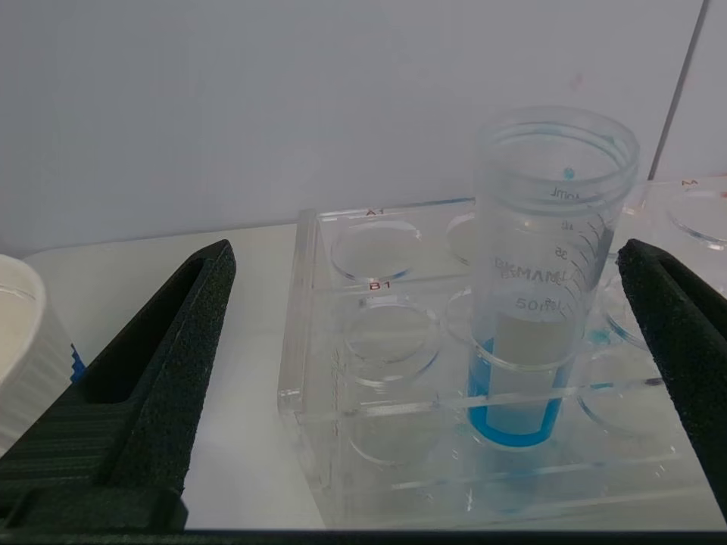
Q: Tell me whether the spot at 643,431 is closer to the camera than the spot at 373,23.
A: yep
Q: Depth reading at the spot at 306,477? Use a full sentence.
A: From where the picture was taken, the spot at 306,477 is about 17.4 cm away.
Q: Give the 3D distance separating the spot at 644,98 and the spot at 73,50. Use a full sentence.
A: distance from the spot at 644,98 to the spot at 73,50 is roughly 27.7 cm
